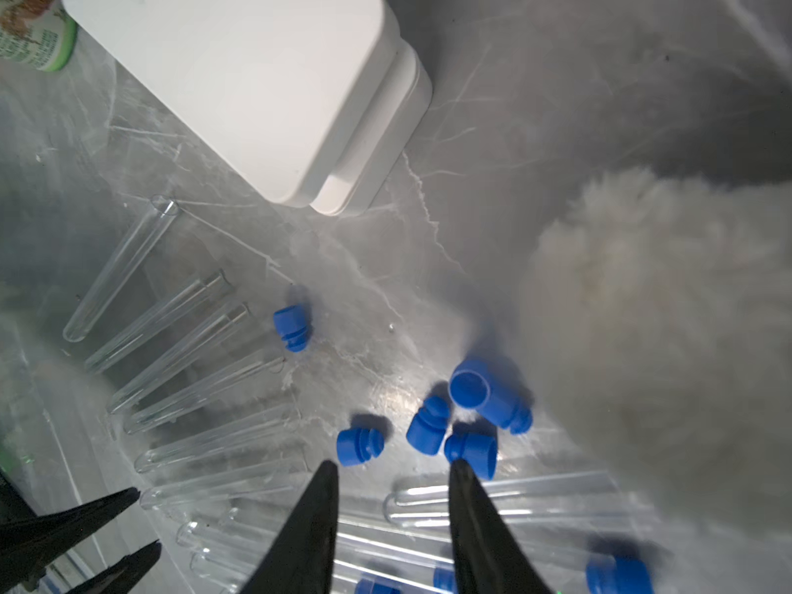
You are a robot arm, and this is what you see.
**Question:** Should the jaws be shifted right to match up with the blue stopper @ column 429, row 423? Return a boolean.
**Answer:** True

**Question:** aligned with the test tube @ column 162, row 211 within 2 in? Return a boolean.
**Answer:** False

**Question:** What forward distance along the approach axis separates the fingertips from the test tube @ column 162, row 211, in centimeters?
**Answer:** 14.3 cm.

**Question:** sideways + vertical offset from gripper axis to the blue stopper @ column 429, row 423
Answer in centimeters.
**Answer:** 1.9 cm to the right, 2.5 cm down.

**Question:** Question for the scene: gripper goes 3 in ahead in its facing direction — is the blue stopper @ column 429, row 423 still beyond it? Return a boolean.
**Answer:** False

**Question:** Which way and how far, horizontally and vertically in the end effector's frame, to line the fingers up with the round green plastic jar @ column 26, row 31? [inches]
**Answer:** 8.6 in to the left, 5.0 in up.

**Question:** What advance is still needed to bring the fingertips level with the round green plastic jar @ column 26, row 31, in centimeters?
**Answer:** 18.2 cm.

